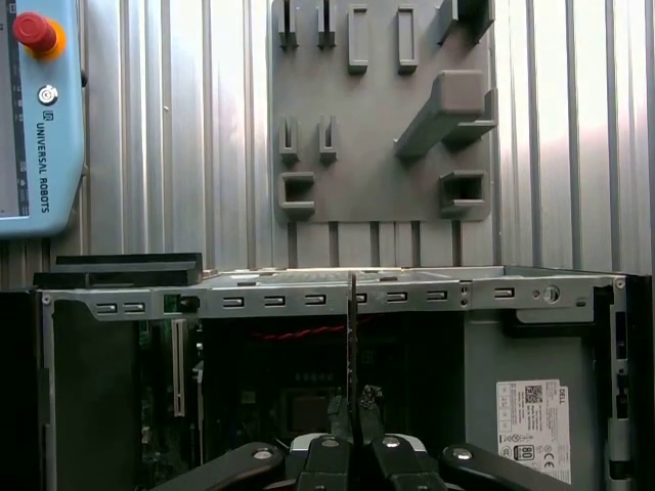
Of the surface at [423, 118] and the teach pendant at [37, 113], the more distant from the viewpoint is the teach pendant at [37, 113].
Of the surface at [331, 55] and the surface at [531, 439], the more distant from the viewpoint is the surface at [331, 55].
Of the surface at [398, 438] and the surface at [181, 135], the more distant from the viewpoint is the surface at [181, 135].
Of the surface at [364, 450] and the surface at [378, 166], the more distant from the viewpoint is the surface at [378, 166].
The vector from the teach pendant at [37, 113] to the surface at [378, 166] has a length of 31 cm.
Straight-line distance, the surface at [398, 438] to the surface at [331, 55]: 36 cm.
